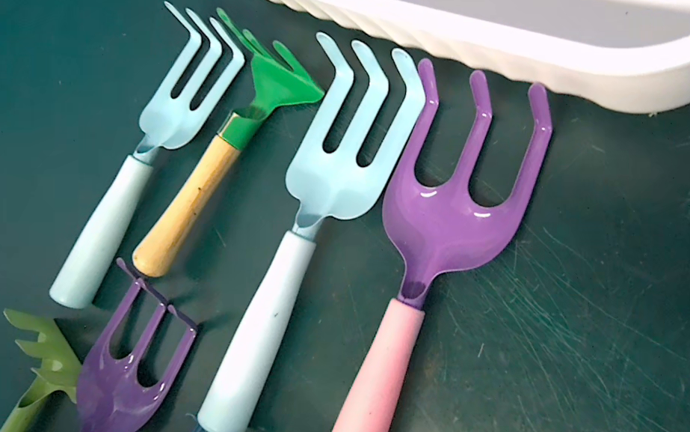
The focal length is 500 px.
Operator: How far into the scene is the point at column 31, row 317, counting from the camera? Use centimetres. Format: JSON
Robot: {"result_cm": 39.1}
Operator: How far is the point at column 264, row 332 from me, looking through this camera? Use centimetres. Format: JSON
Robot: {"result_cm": 27.0}
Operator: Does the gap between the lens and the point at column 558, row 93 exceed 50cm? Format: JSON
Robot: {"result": false}
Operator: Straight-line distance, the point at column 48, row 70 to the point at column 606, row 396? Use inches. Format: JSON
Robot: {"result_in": 20.7}
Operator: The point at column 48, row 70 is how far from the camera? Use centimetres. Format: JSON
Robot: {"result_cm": 50.4}
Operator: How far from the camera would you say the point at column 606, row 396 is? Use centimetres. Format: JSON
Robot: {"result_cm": 19.0}
